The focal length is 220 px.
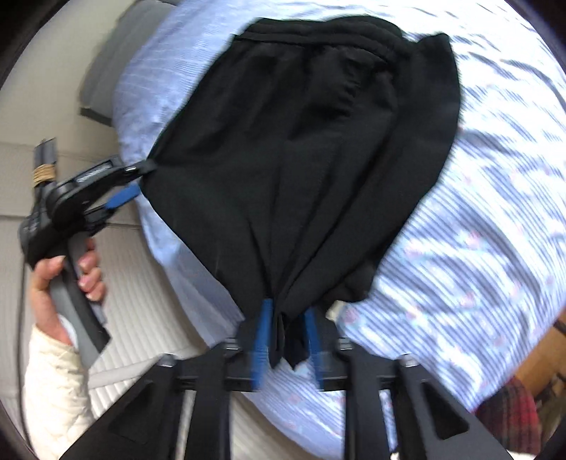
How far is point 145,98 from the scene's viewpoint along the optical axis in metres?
0.608

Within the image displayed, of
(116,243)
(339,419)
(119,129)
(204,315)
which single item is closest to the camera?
(339,419)

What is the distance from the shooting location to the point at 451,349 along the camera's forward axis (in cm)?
17.7

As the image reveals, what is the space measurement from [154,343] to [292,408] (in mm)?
759

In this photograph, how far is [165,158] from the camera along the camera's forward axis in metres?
0.230

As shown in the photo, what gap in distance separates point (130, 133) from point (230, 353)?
973mm

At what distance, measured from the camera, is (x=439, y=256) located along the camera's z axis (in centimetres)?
19.0

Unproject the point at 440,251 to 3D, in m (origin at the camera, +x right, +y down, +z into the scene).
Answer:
(0.164, 0.008, 0.189)

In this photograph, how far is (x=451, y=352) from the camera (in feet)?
0.580

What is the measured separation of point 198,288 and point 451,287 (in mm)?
379

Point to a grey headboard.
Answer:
(116, 71)

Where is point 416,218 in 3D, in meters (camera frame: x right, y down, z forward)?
(0.138, -0.027, 0.201)

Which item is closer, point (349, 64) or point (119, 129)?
point (349, 64)

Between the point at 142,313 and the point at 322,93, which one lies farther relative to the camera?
the point at 142,313

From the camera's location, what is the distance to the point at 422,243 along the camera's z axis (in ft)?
0.651

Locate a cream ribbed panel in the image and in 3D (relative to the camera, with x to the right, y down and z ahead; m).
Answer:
[141, 300], at (-0.693, 0.271, 0.860)

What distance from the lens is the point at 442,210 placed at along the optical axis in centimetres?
18.7

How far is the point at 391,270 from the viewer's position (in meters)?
0.217

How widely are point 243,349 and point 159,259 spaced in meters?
0.456

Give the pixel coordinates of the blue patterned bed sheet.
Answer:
[477, 265]
